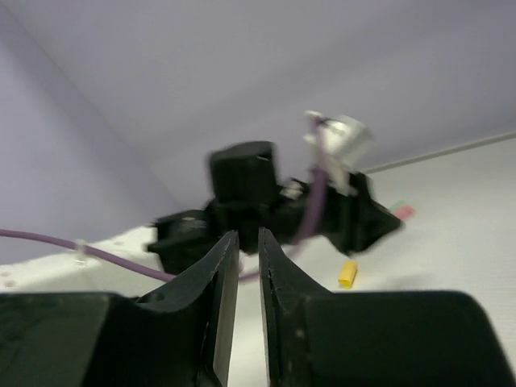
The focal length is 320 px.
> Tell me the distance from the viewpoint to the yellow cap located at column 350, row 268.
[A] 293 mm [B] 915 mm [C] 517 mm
[C] 517 mm
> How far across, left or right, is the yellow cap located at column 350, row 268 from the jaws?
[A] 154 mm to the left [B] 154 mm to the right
[B] 154 mm to the right
